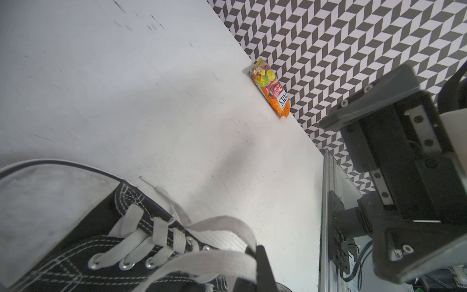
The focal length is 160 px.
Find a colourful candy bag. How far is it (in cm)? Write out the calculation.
Position in the image: (263, 76)
Edge pixels: (254, 64), (289, 112)
Apparent size = √((289 - 254)² + (112 - 64)²) = 59 px
Real size ≈ 16.4 cm
Distance from the camera = focal length · real size / apparent size = 160 · 16.4 / 59 = 44.5 cm
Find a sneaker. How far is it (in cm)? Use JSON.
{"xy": [90, 236], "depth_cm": 12.5}
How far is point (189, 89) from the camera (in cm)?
28.3
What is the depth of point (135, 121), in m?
0.200
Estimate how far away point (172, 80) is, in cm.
26.8
